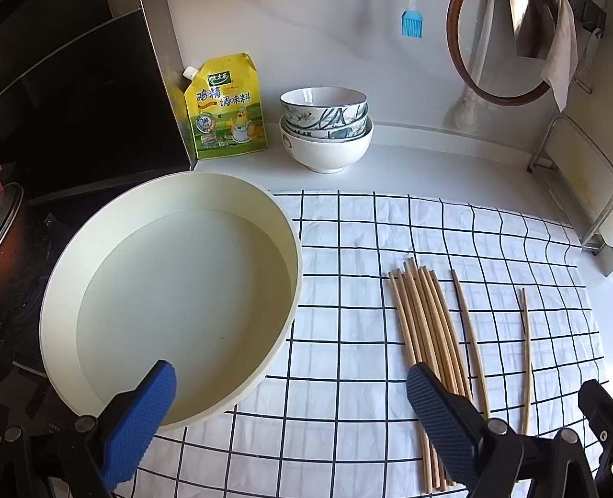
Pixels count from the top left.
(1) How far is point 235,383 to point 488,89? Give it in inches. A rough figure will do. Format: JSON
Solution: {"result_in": 22}
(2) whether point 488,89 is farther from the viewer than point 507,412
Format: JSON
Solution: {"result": true}
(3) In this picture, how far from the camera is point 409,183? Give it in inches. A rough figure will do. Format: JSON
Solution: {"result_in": 17}
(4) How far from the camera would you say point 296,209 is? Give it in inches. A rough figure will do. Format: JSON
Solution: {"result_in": 15}
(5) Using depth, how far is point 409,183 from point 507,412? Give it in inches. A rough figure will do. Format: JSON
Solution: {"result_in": 13}
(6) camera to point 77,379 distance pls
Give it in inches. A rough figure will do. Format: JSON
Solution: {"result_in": 8}
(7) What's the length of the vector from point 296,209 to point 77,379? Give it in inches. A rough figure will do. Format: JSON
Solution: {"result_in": 13}
